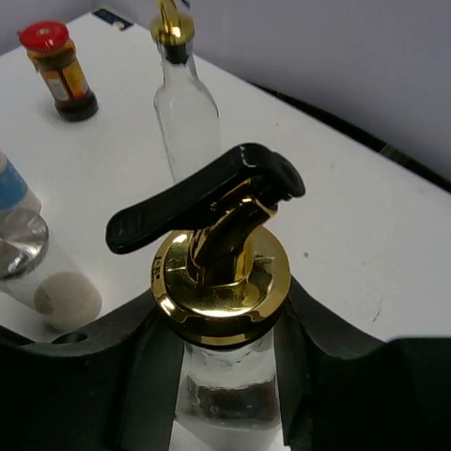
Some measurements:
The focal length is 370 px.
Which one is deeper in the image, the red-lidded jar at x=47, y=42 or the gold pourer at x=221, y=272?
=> the red-lidded jar
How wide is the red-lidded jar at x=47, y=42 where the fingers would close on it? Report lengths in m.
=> approximately 0.055 m
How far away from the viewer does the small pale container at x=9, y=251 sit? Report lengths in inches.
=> approximately 11.9 in
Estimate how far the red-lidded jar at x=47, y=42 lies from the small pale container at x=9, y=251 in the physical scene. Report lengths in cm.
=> approximately 34.7 cm
